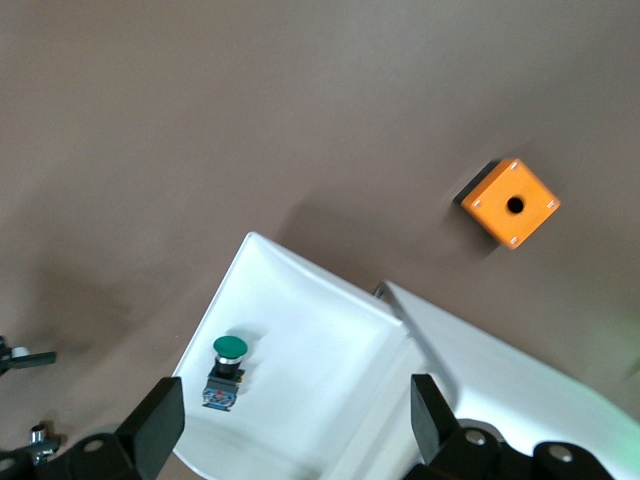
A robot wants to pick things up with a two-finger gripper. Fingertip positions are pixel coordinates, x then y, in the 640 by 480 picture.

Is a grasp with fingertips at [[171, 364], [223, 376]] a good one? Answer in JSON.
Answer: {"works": false, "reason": "finger_hits_object"}

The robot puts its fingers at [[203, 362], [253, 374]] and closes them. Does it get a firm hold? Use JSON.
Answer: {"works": true}

